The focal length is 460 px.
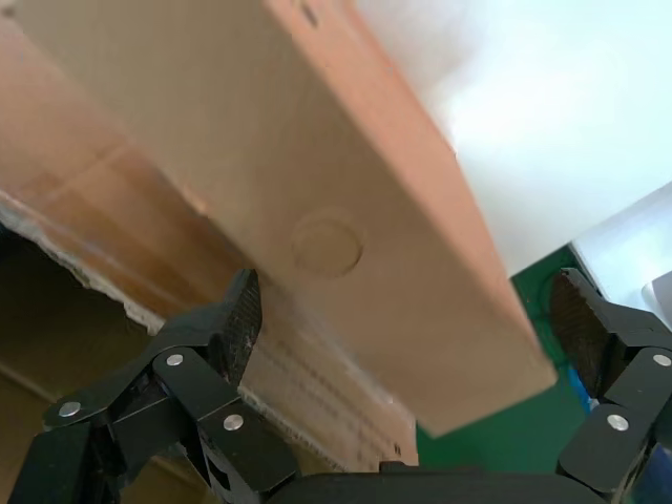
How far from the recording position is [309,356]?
0.289 metres

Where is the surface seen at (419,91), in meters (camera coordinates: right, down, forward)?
(0.063, -0.121, 0.342)

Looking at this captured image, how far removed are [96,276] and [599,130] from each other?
361 millimetres

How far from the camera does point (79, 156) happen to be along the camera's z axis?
0.753 feet

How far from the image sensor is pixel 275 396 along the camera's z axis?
9.85 inches

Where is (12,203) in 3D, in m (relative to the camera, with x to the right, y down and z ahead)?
(-0.128, -0.019, 0.189)

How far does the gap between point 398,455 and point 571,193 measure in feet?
0.837

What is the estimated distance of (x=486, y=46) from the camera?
324mm

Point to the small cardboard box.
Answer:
(363,189)

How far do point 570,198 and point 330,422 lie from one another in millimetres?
271

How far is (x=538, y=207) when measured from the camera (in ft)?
1.257

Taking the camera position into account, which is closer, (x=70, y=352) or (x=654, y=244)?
(x=70, y=352)

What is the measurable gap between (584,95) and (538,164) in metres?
0.061

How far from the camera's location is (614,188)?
14.51 inches

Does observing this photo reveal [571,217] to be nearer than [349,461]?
No

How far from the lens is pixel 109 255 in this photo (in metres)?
0.211

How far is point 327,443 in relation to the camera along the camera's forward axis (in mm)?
268
